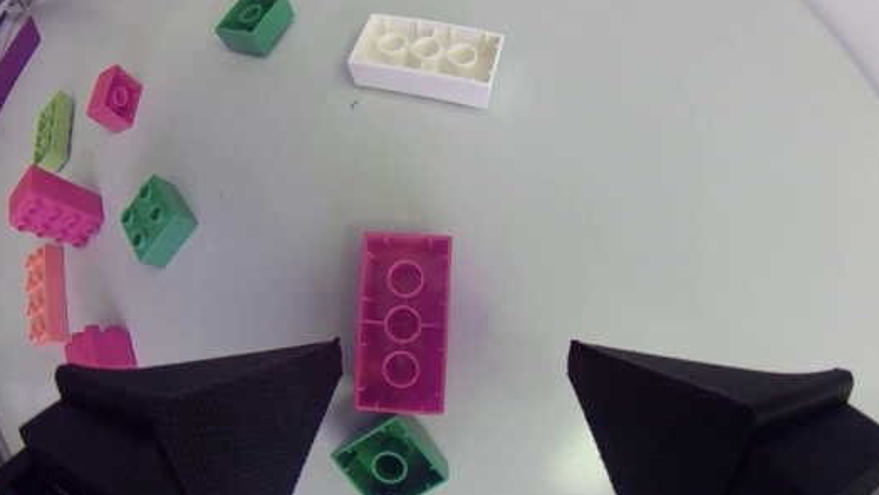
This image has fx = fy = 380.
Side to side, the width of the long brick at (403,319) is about 3 cm.
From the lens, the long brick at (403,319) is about 13 cm away.
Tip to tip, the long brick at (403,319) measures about 6 cm.
